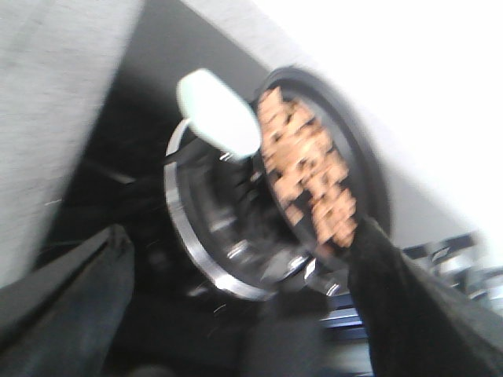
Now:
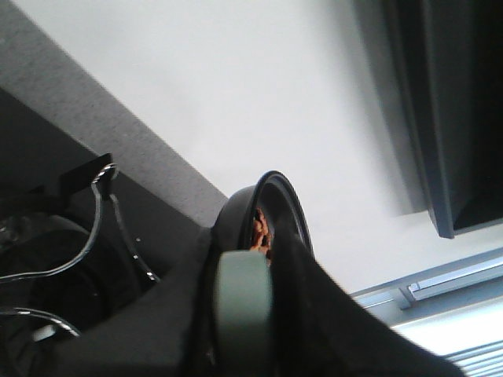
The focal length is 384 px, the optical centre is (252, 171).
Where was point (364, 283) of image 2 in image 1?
out of view
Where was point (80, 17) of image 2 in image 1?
out of view
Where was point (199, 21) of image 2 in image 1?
out of view
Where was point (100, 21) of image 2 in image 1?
out of view
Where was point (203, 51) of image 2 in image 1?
out of view
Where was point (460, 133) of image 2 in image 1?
out of view
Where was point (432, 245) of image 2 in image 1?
out of view
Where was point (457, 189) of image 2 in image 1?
out of view
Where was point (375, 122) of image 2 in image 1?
out of view
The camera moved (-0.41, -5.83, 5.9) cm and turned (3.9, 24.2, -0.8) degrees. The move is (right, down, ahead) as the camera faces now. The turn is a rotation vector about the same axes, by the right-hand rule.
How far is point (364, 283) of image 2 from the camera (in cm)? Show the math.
Same point in image 1: out of view, so can't triangulate
Estimated depth ≈ 111.4 cm
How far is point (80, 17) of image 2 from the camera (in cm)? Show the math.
Same point in image 1: out of view, so can't triangulate
Estimated depth ≈ 38.0 cm
